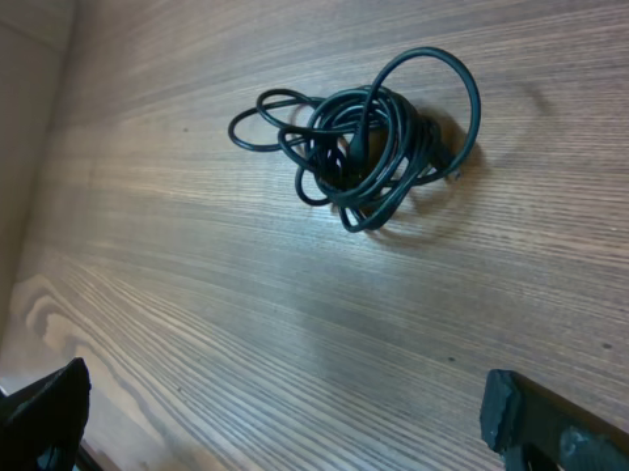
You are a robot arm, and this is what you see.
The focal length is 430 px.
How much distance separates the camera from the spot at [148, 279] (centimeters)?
51.6cm
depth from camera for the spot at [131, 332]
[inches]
20.5in
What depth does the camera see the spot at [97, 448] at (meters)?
0.531m
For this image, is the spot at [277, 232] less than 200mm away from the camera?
no
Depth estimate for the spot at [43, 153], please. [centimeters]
82.3cm
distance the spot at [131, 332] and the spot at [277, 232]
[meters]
0.264m
